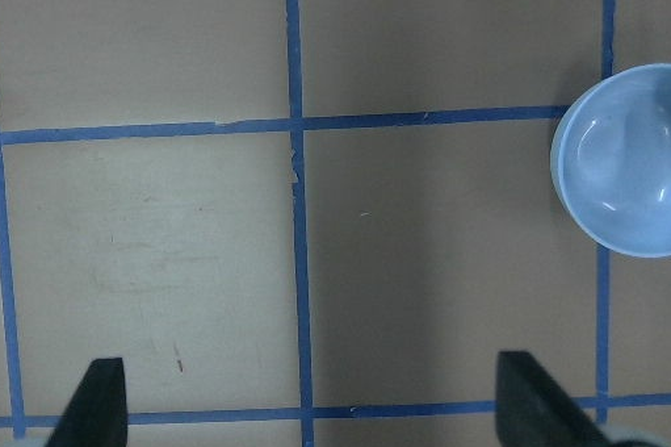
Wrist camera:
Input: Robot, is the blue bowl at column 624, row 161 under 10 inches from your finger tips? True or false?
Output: False
